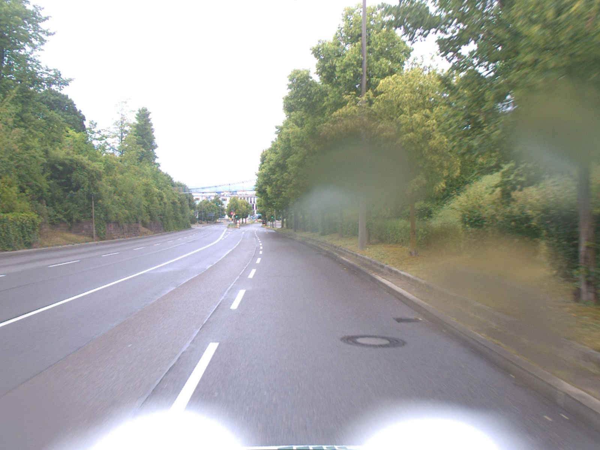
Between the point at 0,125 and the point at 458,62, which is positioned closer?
the point at 458,62

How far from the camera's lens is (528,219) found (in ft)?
39.2

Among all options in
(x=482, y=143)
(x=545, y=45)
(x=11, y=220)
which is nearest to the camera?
(x=545, y=45)

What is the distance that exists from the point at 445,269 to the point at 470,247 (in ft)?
3.35

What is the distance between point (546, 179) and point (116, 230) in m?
39.3

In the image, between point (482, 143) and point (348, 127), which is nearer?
point (482, 143)

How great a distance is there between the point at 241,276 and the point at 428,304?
763 cm

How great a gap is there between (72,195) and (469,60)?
1323 inches

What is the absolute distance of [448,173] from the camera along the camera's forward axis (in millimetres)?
16222

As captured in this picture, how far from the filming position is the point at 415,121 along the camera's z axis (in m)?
15.8

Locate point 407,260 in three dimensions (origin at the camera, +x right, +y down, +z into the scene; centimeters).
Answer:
(310, 96, 1744)

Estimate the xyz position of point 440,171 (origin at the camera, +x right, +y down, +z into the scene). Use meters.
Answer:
(3.76, -1.37, 16.23)

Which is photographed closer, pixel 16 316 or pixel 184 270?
pixel 16 316

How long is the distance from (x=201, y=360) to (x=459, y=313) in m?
4.43

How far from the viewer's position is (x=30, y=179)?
32.2m

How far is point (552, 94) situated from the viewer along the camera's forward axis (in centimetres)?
606

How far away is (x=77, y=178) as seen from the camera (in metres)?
37.8

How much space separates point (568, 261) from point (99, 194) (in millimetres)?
34026

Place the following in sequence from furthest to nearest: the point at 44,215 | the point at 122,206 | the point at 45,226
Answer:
1. the point at 122,206
2. the point at 45,226
3. the point at 44,215

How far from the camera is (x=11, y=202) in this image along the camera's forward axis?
86.6 feet

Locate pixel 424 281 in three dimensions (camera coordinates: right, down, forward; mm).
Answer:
(2555, 1097, 12477)

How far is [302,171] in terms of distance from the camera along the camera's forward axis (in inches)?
1406

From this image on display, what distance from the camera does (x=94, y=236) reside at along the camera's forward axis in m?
38.1
